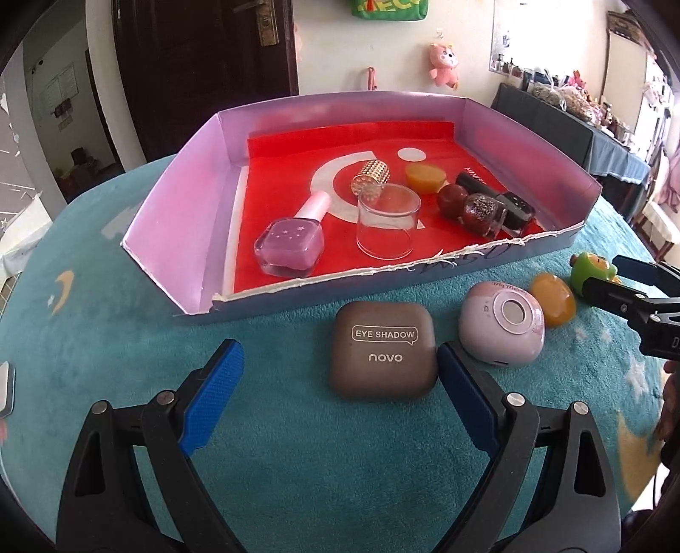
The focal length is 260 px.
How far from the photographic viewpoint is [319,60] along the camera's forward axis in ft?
2.853

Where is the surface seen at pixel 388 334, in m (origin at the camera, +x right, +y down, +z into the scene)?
(0.023, 0.028, 0.113)

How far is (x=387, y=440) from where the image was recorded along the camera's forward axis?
96 mm

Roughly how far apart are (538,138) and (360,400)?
0.271 m

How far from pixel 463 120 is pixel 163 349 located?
0.392m

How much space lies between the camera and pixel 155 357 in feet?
0.399

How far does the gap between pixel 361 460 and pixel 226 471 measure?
62 mm

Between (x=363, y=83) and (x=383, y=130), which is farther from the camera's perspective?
(x=363, y=83)

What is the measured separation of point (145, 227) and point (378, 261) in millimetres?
134

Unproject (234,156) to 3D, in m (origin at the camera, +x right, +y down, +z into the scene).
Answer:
(-0.118, -0.132, 0.265)

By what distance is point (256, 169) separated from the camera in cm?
25.2

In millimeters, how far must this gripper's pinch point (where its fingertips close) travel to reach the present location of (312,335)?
13

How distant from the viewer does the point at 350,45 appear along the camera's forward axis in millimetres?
829

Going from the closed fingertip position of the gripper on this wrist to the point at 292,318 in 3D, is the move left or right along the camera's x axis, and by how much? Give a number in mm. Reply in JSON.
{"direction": "left", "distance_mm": 24}

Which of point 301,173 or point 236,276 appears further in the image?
point 301,173

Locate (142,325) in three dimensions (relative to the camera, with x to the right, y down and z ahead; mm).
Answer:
(-129, 36, 136)

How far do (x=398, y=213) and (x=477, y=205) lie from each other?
70 mm

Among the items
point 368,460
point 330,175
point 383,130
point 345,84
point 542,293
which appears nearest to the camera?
point 368,460

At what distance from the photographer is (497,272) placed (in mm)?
154

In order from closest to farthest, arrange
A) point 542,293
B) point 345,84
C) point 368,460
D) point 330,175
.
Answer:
point 368,460
point 542,293
point 330,175
point 345,84

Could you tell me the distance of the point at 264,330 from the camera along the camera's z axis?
0.135 metres

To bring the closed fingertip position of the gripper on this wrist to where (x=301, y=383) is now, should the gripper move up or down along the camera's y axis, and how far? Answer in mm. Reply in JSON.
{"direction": "down", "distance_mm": 18}

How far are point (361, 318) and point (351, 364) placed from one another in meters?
0.023

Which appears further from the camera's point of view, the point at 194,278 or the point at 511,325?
the point at 194,278

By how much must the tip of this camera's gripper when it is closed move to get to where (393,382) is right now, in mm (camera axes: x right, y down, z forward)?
(23, 11, -31)

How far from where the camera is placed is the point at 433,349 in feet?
0.353

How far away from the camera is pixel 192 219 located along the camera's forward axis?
0.158m
